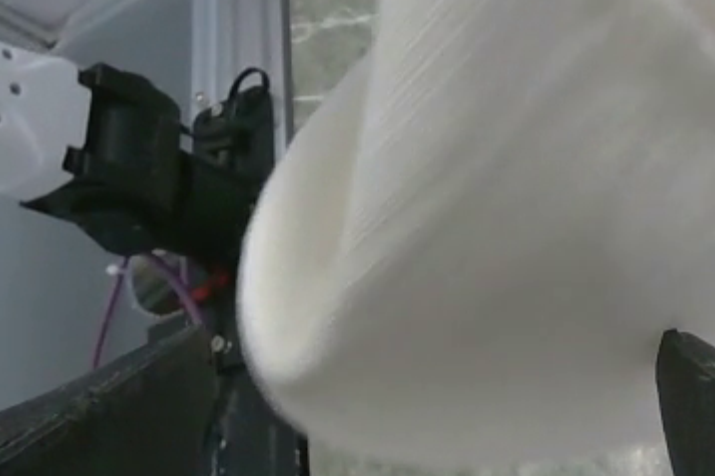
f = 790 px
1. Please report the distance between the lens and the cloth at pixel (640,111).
Around 4.5 inches
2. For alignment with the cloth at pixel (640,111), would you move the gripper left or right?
Right
